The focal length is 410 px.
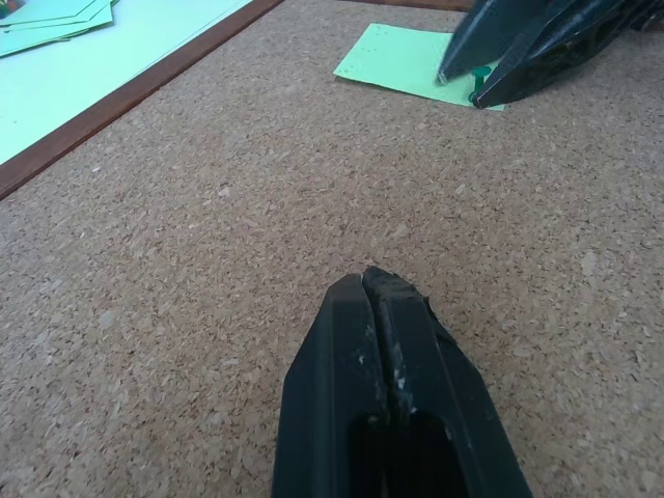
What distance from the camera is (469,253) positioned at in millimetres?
112

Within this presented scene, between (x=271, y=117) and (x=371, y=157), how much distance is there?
4.9 cm

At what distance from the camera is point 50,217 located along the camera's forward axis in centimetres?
14.1

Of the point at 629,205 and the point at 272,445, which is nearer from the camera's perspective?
the point at 272,445

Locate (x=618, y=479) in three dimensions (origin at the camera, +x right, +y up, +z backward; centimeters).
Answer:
(5.4, -4.3, -7.6)

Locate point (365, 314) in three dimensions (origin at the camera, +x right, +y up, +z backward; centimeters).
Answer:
(0.6, -1.2, -7.5)

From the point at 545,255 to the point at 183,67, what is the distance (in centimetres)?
18.6

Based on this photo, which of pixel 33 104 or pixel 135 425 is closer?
pixel 135 425

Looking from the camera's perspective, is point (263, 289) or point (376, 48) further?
point (376, 48)

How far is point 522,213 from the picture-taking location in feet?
0.389

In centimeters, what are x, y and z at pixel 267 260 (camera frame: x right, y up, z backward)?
(-1.9, -0.3, -11.8)

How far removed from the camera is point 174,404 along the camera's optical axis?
9.4cm

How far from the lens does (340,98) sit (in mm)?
168

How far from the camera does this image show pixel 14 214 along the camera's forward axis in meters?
0.145

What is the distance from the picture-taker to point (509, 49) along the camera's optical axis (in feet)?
0.488

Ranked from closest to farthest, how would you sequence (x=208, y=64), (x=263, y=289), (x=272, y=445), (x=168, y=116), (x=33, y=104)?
(x=272, y=445), (x=263, y=289), (x=168, y=116), (x=208, y=64), (x=33, y=104)

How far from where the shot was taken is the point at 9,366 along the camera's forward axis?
105 millimetres

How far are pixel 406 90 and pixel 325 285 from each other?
0.098 meters

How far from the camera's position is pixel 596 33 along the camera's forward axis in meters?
0.141

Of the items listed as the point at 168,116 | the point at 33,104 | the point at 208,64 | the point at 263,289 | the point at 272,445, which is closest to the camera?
the point at 272,445

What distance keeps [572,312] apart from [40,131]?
25.0 centimetres

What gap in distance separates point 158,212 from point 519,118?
131 mm

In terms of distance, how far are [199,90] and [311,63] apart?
0.053 metres
